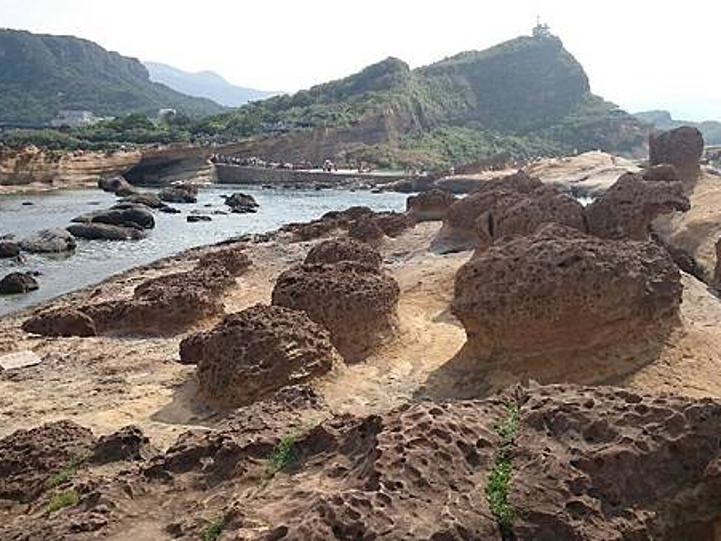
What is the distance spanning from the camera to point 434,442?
457 cm

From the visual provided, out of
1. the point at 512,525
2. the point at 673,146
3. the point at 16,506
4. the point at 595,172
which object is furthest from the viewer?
the point at 595,172

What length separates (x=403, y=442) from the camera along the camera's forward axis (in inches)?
179

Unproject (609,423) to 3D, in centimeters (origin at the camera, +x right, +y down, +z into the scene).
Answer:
(143, 87, 483)

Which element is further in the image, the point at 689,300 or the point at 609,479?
the point at 689,300

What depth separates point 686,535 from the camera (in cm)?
444

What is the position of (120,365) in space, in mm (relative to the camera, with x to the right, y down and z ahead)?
(-3089, 1226, 10931)

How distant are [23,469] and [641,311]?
21.3 ft

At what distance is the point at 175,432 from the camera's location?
807 cm

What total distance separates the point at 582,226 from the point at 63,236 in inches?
715

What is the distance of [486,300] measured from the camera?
956 cm

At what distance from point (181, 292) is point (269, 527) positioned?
9818 millimetres

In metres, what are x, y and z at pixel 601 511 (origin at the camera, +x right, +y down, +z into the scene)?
(1.23, 1.22, 4.28)

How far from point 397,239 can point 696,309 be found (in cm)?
1063

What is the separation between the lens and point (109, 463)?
612 centimetres

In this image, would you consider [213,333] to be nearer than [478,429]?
No

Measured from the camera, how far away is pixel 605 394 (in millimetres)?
5215

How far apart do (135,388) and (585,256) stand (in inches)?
212

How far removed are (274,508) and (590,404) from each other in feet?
6.53

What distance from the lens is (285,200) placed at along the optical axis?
171 feet

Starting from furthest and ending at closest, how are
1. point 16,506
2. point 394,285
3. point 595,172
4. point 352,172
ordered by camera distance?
point 352,172
point 595,172
point 394,285
point 16,506

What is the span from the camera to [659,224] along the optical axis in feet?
69.8

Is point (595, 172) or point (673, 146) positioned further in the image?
point (595, 172)
